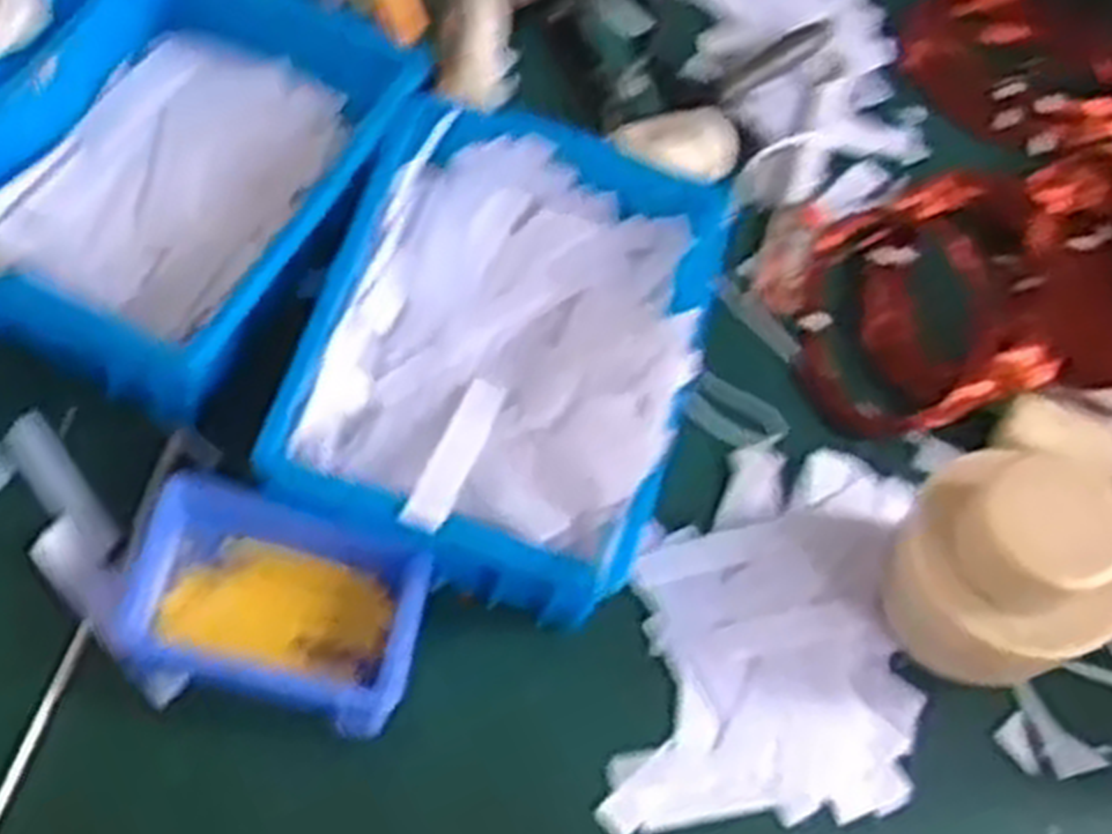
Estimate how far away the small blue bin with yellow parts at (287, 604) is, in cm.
73.8
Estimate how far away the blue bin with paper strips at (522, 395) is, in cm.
79.8
